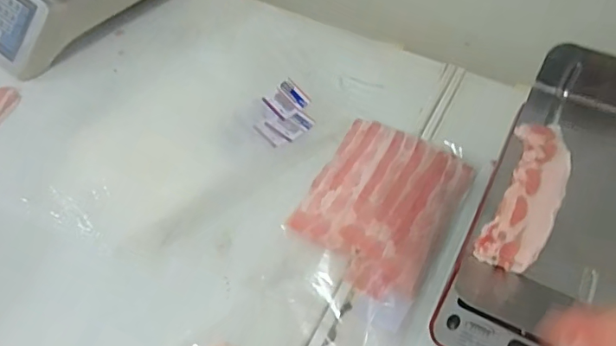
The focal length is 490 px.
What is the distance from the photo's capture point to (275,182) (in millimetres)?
606

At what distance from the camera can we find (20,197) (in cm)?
60.5

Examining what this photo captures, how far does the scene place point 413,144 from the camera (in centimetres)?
61.8

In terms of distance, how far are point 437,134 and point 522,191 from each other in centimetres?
21.6

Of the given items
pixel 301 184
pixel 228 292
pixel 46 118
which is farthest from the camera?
pixel 46 118

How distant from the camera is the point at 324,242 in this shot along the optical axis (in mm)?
544

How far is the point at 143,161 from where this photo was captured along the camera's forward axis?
63.5 cm

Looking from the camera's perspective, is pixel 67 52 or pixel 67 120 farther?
pixel 67 52

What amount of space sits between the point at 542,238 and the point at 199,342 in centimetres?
35.2

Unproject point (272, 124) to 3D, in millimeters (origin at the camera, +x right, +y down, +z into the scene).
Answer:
(-48, -65, 661)

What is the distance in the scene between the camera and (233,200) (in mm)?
600

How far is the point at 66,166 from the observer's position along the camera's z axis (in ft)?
2.048

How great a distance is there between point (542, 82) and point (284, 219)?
1.104 ft

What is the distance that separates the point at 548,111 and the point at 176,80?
49.0 cm

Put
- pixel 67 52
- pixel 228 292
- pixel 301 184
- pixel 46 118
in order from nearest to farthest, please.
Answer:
1. pixel 228 292
2. pixel 301 184
3. pixel 46 118
4. pixel 67 52

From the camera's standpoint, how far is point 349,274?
534mm

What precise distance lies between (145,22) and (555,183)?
25.22 inches

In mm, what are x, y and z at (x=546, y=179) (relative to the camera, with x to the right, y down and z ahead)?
(234, 6, 482)

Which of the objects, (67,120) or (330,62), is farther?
(330,62)

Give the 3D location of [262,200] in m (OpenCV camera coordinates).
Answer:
(-0.055, 0.033, 0.592)

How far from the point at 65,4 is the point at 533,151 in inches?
25.91

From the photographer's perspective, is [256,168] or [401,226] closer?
[401,226]

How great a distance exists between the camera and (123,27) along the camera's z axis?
77.7 cm
